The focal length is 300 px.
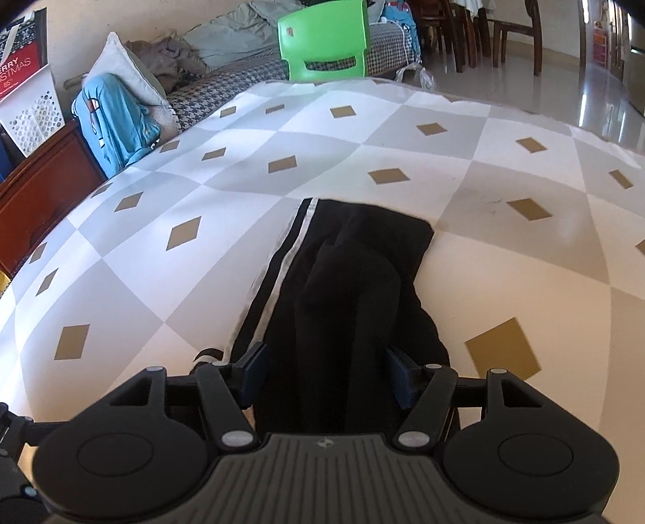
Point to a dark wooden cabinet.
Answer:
[36,202]

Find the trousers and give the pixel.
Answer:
(346, 250)

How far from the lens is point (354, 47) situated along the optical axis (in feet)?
1.871

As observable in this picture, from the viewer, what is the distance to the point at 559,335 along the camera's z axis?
155 millimetres

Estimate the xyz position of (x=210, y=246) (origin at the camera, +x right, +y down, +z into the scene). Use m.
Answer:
(-0.119, -0.035, 0.298)

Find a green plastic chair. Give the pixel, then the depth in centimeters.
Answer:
(326, 40), 58.5 centimeters

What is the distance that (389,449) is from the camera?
0.053 m

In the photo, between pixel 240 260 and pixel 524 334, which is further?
pixel 240 260

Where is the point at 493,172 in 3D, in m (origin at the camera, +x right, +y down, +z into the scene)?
(0.212, -0.135, 0.317)

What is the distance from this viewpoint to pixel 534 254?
0.203 meters

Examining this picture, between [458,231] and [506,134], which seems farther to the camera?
[506,134]

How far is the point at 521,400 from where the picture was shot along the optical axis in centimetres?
6.9

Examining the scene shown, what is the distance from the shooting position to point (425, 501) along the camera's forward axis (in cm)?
3.8

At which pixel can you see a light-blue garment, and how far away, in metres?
(113, 120), 0.467 metres

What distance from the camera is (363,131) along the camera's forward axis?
0.454 meters

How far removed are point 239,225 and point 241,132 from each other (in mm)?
342

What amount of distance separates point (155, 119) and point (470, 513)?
2.613 ft

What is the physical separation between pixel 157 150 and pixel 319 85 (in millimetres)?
418

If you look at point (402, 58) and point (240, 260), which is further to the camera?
point (402, 58)

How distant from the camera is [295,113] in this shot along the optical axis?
1.731 feet

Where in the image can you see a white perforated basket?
(32, 117)

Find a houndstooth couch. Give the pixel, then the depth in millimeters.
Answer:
(225, 85), 677 millimeters

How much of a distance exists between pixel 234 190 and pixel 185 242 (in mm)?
111
